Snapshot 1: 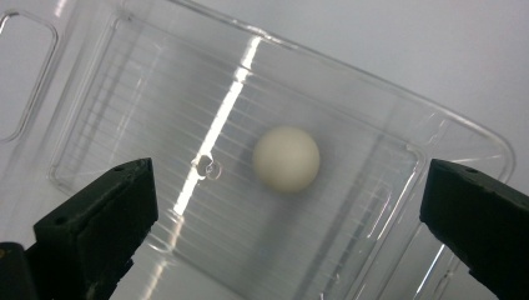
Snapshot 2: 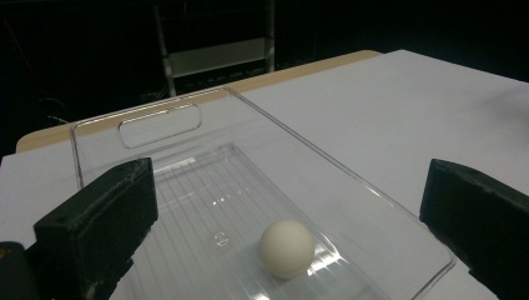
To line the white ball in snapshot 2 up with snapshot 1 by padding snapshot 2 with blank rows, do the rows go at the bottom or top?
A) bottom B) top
A
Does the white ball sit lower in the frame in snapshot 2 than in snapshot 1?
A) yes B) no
A
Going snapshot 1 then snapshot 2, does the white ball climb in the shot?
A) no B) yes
A
